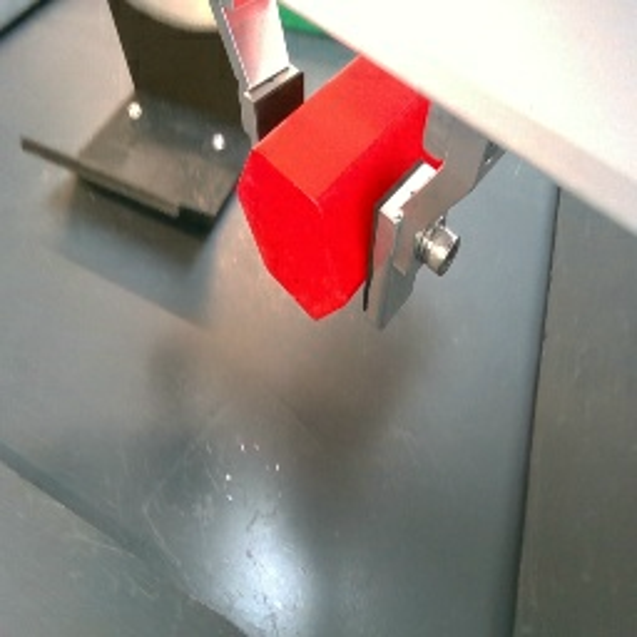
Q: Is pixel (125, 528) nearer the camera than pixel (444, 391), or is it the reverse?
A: Pixel (125, 528) is the nearer one.
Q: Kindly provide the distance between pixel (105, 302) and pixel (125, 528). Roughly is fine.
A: I get 11 centimeters.
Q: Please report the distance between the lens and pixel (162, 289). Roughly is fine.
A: The depth is 24 centimeters.
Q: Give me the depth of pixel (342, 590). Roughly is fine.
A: Around 17 centimeters.
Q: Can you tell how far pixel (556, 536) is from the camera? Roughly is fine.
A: 16 centimeters or so.
